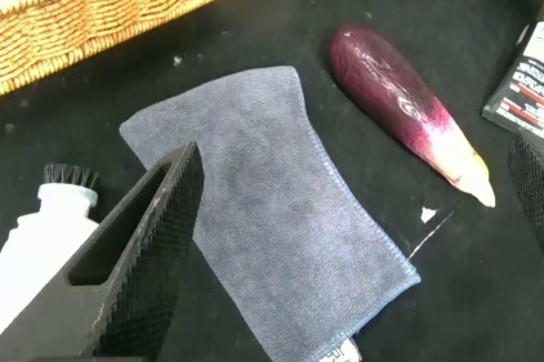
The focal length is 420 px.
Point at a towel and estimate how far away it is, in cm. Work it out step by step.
Location: (266, 218)
Opposite edges: (197, 86), (359, 330)
Size in pixels = sqrt((359 - 197)^2 + (330 - 86)^2) = 293 px
Real size ≈ 16.8 cm
Distance from the camera = focal length * real size / size in pixels = 420 * 16.8 / 293 = 24.1 cm
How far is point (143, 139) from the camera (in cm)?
23.4
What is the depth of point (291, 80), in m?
0.282
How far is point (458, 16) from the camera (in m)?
0.378
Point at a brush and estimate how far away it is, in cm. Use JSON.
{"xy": [27, 271], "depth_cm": 18.8}
